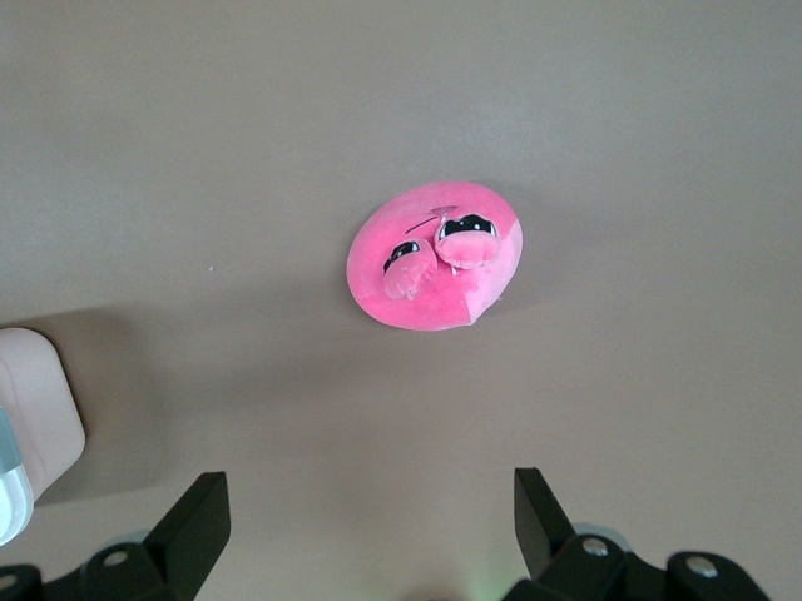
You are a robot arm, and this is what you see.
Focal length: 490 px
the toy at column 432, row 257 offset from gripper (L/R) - right 4 centimetres
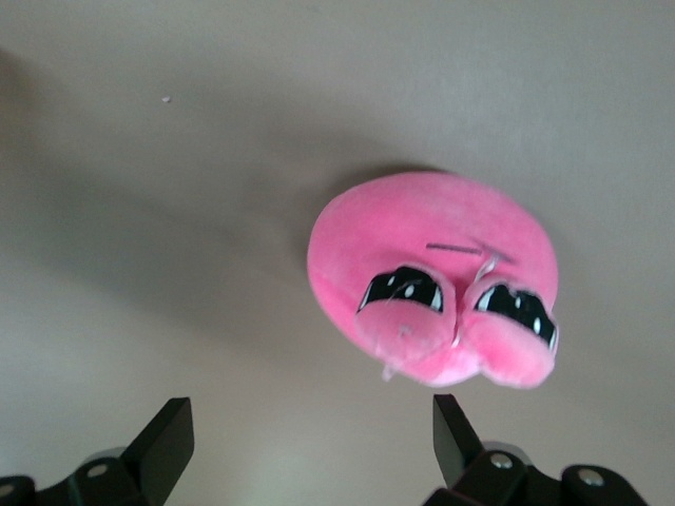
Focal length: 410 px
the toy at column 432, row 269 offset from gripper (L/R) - right 7 centimetres
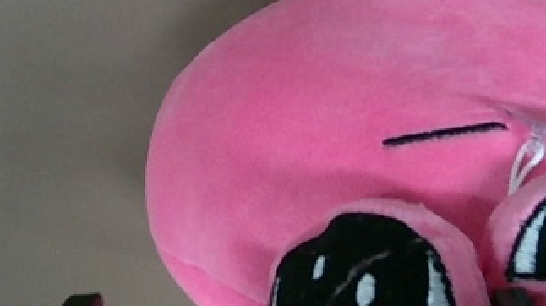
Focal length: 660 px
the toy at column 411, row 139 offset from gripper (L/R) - right 3 centimetres
